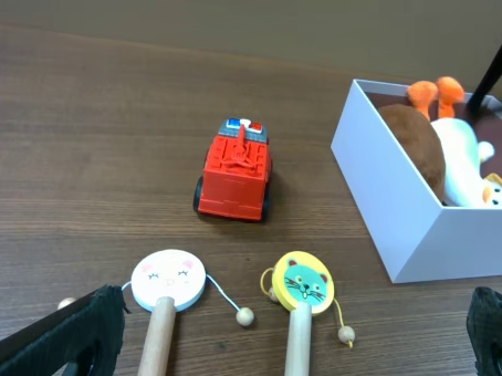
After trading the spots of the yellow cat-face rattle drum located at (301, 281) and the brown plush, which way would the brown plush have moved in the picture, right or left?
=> Left.
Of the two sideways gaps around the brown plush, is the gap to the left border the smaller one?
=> No.
